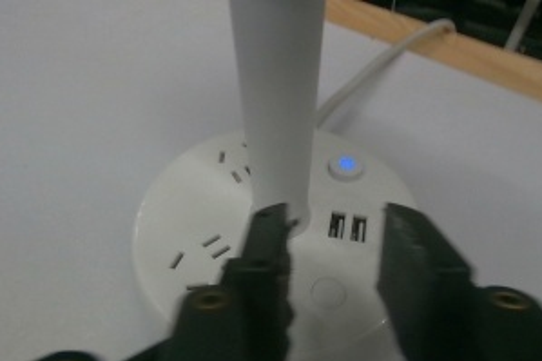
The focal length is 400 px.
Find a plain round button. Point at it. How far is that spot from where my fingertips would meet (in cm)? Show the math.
Where the fingertips would meet: pixel (327, 240), depth ≈ 11.2 cm
Plain round button: pixel (327, 292), depth ≈ 13.8 cm
Forward = object depth − fingertip depth = 13.8 − 11.2 = 2.6 cm
Right of the fingertips ≈ 0.2 cm
Down from the fingertips ≈ 2.0 cm
Distance = √(forward² + right² + down²) = √(2.6² + 0.2² + 2.0²) = 3.3 cm
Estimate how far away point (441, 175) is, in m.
0.22
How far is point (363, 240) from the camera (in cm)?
15.2
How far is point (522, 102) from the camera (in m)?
0.27
